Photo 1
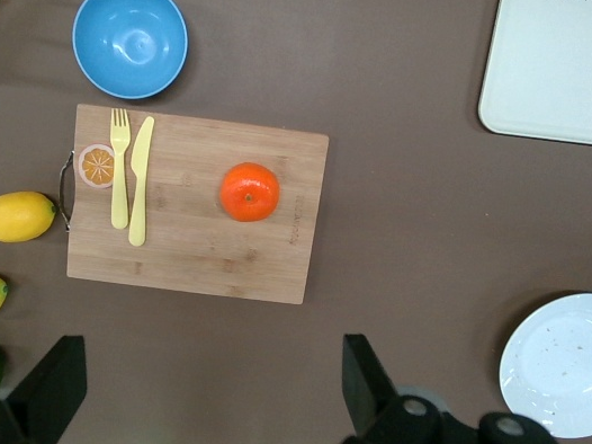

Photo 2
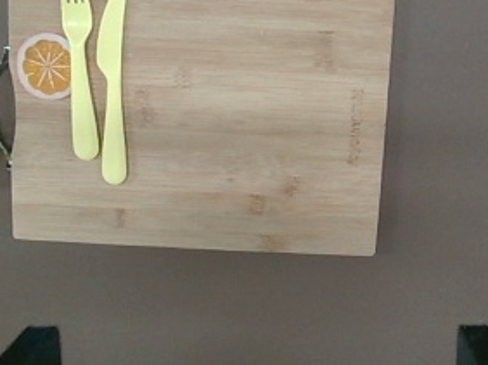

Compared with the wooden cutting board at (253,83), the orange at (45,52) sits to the left in the photo.
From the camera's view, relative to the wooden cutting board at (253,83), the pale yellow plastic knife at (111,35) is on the left.
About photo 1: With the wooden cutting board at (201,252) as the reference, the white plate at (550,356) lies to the right in the picture.
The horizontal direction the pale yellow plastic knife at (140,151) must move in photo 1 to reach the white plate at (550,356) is right.
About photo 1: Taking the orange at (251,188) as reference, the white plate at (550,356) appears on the right side in the photo.
